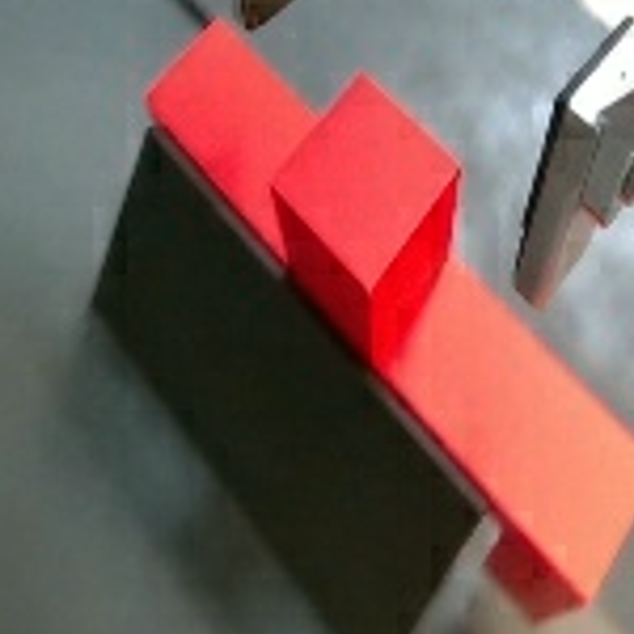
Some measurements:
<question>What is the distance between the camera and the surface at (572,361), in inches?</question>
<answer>About 14.5 inches.</answer>
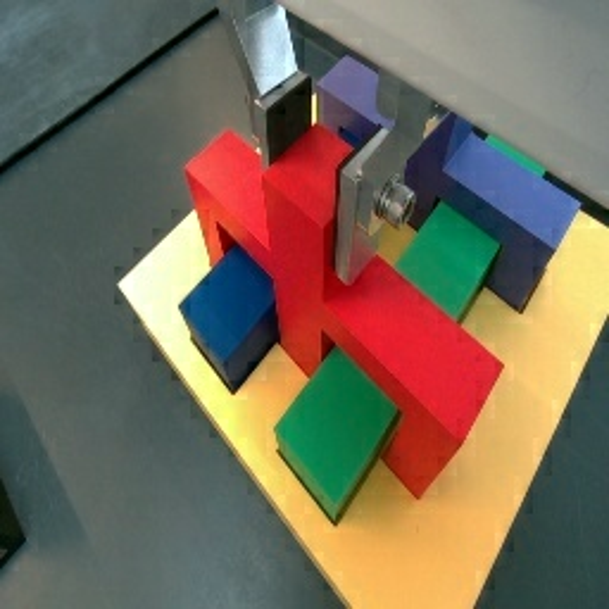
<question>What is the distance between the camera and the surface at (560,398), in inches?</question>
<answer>About 7.5 inches.</answer>
